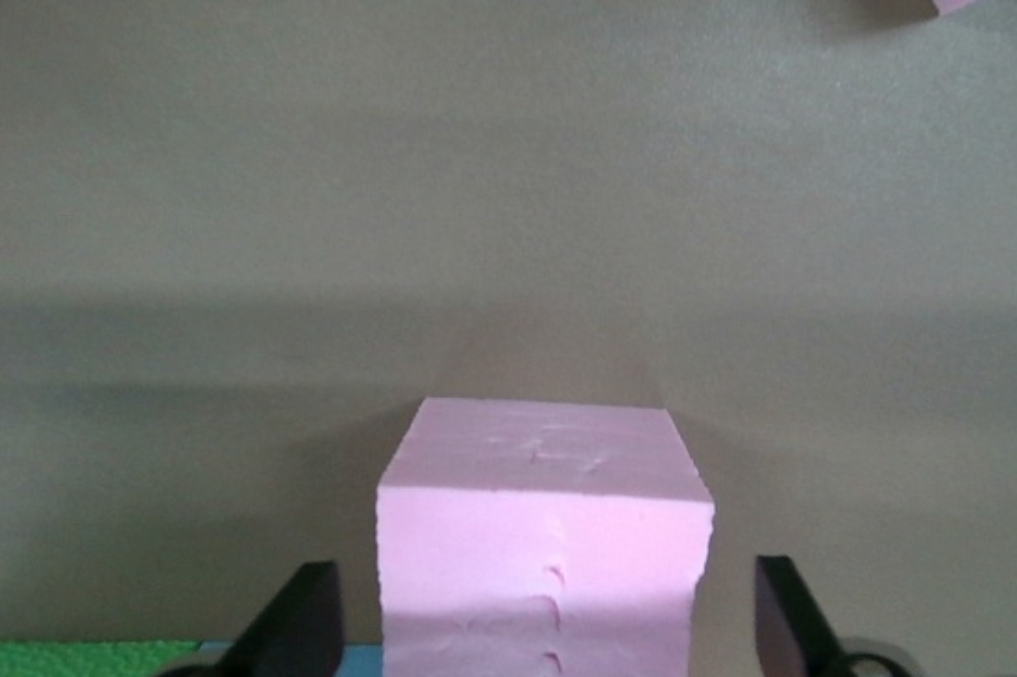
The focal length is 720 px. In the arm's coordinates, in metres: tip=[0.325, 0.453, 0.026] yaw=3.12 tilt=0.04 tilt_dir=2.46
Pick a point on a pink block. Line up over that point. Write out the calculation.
Pink block: pixel (548, 576)
Spot straight below the gripper: (548, 572)
Gap right in the image ≈ 0.001 m
Gap up in the image ≈ 0.017 m
Image right, in the arm's axes = (cos(yaw), sin(yaw)) = (cos(3.12), sin(3.12)) = (-1.000, 0.022)
Image up, in the arm's axes = (-sin(yaw), cos(yaw)) = (-0.022, -1.000)
Move = gap right * image right + gap up * image up = 0.001 * (-1.000, 0.022) + 0.017 * (-0.022, -1.000) = (-0.001, -0.017) m
Target = tip + move = (0.325, 0.453) + (-0.001, -0.017) = (0.324, 0.436) m
Length of the move = sqrt((-0.001)^2 + (-0.017)^2) = 0.017 m
Lined up before the move (within 0.02 m)? 0.017 < 0.02, so yes
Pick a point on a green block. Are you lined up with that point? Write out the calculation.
Green block: pixel (93, 652)
Spot straight below the gripper: (548, 572)
Gap right in the image ≈ -0.123 m
Gap up in the image ≈ -0.033 m
Image right, in the arm's axes = (cos(yaw), sin(yaw)) = (cos(3.12), sin(3.12)) = (-1.000, 0.022)
Image up, in the arm's axes = (-sin(yaw), cos(yaw)) = (-0.022, -1.000)
Move = gap right * image right + gap up * image up = -0.123 * (-1.000, 0.022) + (-0.033) * (-0.022, -1.000) = (0.124, 0.030) m
Target = tip + move = (0.325, 0.453) + (0.124, 0.030) = (0.449, 0.483) m
Length of the move = sqrt(0.124^2 + 0.030^2) = 0.128 m
Lined up (within 0.02 m)? 0.128 >= 0.02, so no
